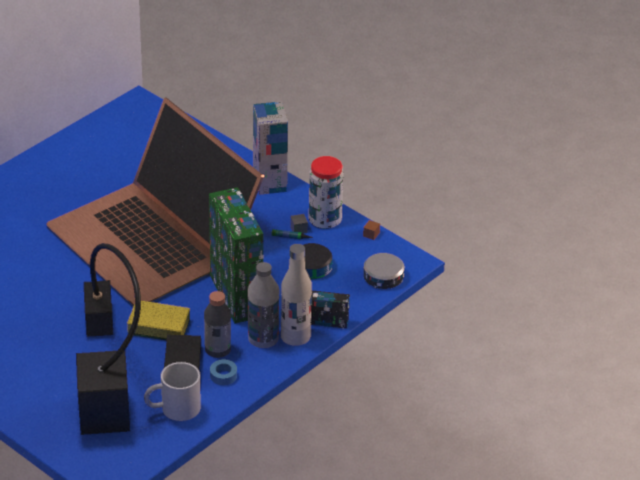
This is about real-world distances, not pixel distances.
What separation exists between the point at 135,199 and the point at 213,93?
1.817 meters

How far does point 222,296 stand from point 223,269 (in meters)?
0.147

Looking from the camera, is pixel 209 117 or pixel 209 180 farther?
pixel 209 117

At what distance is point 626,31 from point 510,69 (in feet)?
1.481

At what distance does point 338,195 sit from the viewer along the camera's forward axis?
14.210 ft

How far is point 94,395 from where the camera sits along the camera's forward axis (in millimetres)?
3820

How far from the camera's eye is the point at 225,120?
20.004ft

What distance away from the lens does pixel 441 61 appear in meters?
6.363

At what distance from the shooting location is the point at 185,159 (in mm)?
4348

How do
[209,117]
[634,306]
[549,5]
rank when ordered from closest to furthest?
[634,306], [209,117], [549,5]

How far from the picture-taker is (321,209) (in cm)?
434.2

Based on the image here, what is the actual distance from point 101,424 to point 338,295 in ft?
1.858

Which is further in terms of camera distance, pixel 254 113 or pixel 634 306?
pixel 634 306

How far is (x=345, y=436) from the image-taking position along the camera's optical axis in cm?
508.2

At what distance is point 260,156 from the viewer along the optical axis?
4399mm

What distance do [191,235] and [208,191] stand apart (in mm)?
107

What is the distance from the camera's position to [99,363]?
387.1 cm

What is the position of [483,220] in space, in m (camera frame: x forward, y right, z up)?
(5.757, 0.465, 0.056)

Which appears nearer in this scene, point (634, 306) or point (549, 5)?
point (634, 306)

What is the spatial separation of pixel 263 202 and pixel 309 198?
136 millimetres

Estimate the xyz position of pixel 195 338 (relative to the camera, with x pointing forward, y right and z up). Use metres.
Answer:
(4.058, -0.250, -0.198)

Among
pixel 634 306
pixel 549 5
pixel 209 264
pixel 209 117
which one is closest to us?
pixel 209 264

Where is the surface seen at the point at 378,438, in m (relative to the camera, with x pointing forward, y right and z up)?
(5.079, 0.147, -0.499)
